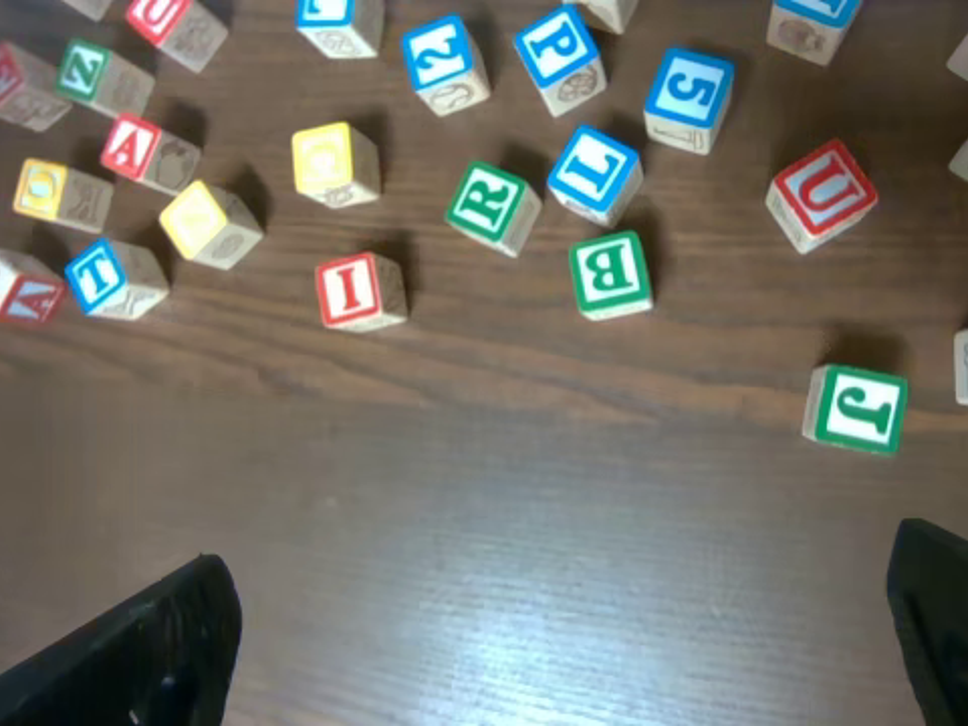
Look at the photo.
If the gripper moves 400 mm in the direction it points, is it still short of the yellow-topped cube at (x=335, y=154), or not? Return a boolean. false
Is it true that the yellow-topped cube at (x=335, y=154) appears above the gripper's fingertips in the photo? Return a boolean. True.
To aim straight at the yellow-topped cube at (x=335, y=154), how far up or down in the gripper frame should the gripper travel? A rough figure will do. 32 mm up in the tool frame.
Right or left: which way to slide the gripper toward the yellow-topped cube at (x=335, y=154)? Looks like left.
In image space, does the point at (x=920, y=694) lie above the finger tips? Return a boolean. False.
